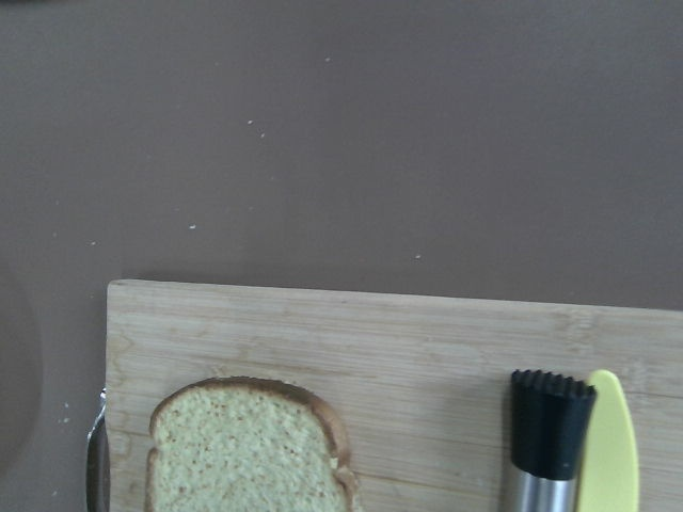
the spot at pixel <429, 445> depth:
0.226m
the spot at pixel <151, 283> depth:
0.273m
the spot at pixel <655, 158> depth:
0.219m
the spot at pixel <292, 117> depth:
0.270m
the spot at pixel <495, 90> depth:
0.239m
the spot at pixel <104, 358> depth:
0.302m
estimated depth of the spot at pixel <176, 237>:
0.289m
